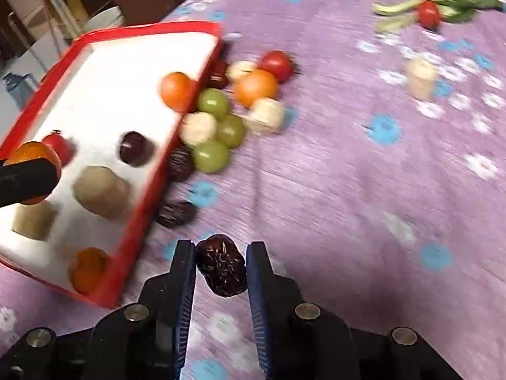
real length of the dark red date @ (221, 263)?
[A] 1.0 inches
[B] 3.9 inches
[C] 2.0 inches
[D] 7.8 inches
[A]
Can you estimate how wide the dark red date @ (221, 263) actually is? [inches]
0.7 inches.
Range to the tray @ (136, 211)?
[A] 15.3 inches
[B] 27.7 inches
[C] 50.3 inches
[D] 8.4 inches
[D]
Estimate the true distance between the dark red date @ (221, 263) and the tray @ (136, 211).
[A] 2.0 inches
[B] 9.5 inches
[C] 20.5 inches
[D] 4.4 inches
[D]
